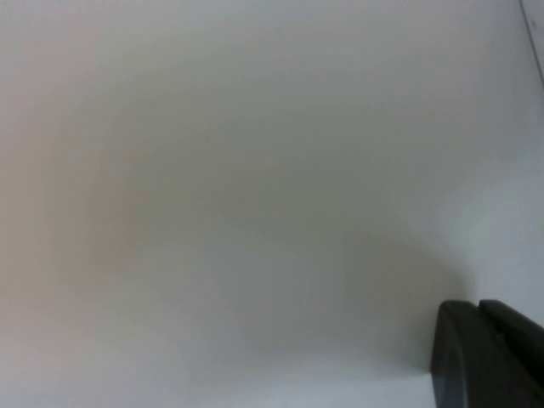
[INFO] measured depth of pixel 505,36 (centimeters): 12.1
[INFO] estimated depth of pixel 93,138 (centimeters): 10.5
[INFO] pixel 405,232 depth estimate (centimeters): 11.7
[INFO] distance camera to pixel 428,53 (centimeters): 11.8
